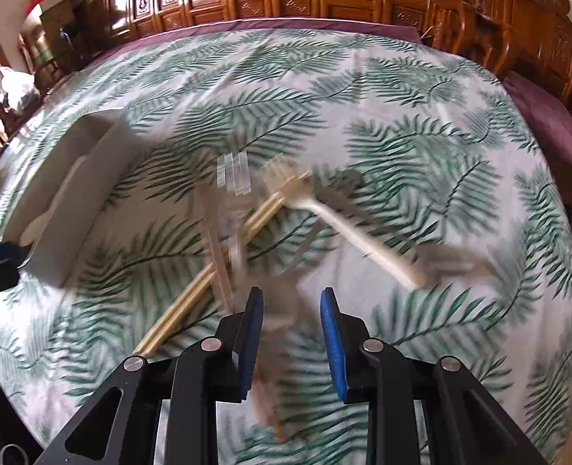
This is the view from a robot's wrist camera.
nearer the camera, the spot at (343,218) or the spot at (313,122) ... The spot at (343,218).
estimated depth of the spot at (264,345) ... 15.5 cm.
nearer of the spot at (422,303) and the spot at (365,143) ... The spot at (422,303).
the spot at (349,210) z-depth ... 20.0 cm.
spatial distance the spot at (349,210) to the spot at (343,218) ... 1.0 cm.
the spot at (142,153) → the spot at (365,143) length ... 24.8 cm.
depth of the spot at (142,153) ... 26.0 cm.
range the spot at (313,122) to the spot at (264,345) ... 21.9 cm.
